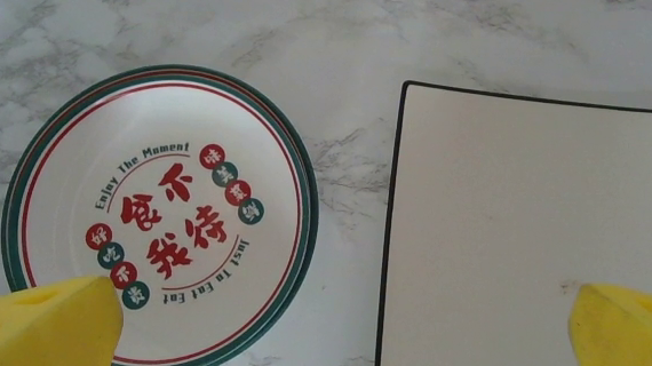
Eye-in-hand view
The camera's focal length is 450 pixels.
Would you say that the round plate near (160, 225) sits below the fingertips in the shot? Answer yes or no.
No

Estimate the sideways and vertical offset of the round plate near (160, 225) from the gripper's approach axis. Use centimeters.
left 11.7 / down 9.8

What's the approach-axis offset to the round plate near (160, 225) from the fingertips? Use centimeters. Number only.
15.4

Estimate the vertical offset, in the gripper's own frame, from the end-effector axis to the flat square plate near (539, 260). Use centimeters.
down 13.5

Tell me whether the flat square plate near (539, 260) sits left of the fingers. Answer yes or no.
No

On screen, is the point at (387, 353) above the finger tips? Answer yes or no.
No

